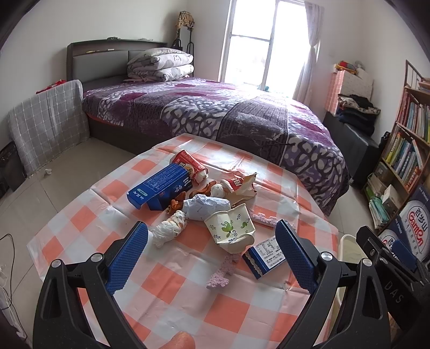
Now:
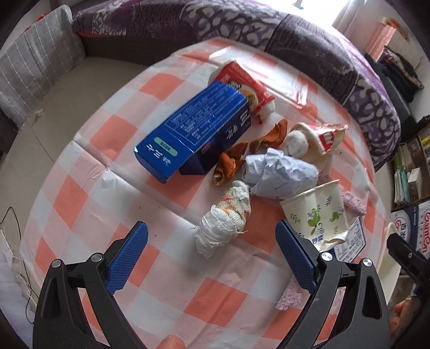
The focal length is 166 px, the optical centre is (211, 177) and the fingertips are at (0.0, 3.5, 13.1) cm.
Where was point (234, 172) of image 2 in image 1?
[178, 207]
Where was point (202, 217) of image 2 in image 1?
[157, 225]
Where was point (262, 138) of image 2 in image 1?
[195, 190]
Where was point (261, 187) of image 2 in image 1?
[189, 211]
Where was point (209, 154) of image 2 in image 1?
[165, 199]
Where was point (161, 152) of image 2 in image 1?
[140, 194]
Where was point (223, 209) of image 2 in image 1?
[167, 220]
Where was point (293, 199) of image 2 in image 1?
[210, 217]
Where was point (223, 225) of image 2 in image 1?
[166, 226]
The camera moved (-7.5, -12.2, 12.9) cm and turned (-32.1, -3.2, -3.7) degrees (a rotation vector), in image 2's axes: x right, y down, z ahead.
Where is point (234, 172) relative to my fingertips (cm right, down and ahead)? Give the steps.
In image 1: (178, 207)
Lens distortion: small
With the camera's turn undone = (178, 207) rotated by (32.1, 3.2, 3.7) degrees = (187, 109)
Parallax in y = 109 - 172 = -63 px
Pixels from centre = 109 - 177 = -68 px
Depth = (focal length * move down - pixels from centre * move ahead) / parallax = (166 * (-12.2) - (-68) * 12.9) / (-63) = (-2025.2 - (-877.2)) / (-63) = -1148 / (-63) = 18.2 cm
Right of the camera = (x - centre x) * depth / focal length = (234 - 211) * 18.2 / 166 = 2.5 cm
Down from the camera = (y - centre y) * depth / focal length = (172 - 177) * 18.2 / 166 = -0.5 cm
Offset = (right, down, depth) - fingertips = (2.5, -0.5, 18.2) - (0.0, 3.5, 13.1) = (2.5, -4.0, 5.1) cm
Between the fingers? no
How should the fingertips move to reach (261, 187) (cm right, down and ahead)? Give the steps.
In image 1: (189, 211)
Lens distortion: small
With the camera's turn undone = (189, 211) rotated by (32.1, 3.2, 3.7) degrees = (199, 114)
Parallax in y = 114 - 187 = -73 px
Pixels from centre = 114 - 177 = -63 px
Depth = (focal length * move down - pixels from centre * move ahead) / parallax = (166 * (-12.2) - (-63) * 12.9) / (-73) = (-2025.2 - (-812.7)) / (-73) = -1212.5 / (-73) = 16.6 cm
Right of the camera ~ 5.2 cm
Down from the camera ~ 1.0 cm
Offset = (right, down, depth) - fingertips = (5.2, 1.0, 16.6) - (0.0, 3.5, 13.1) = (5.2, -2.5, 3.5) cm
Between the fingers? no
